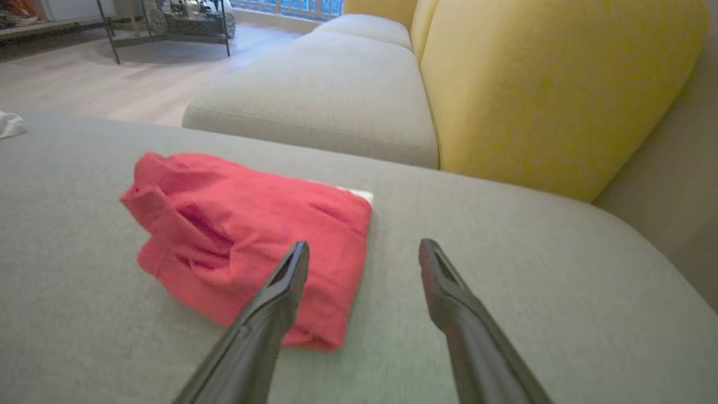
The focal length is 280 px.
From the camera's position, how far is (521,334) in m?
0.22

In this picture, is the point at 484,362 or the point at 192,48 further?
the point at 192,48

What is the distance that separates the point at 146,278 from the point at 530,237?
0.37 metres

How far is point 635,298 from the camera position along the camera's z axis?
272 millimetres

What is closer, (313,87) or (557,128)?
(557,128)

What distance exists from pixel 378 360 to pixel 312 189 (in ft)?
0.48

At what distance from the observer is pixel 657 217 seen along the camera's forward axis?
1.465 ft

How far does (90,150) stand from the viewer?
0.32m

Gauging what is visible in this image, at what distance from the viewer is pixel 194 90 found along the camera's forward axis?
4.941 feet

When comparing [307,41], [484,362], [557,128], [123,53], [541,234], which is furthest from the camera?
[123,53]

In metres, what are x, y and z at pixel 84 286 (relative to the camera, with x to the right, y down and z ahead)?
(-0.198, 0.044, 0.191)

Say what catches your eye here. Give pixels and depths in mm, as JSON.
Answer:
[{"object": "garment", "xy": [252, 235], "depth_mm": 164}, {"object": "yellow backrest", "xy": [549, 84], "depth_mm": 424}]

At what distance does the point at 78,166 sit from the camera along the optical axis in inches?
11.37

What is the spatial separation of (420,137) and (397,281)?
45.2 cm

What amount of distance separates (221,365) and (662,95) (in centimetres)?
65.8

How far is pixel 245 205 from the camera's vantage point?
19.4cm

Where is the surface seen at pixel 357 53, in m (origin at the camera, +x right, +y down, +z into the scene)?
(-0.010, -0.633, 1.009)

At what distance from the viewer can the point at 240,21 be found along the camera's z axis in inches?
129.58
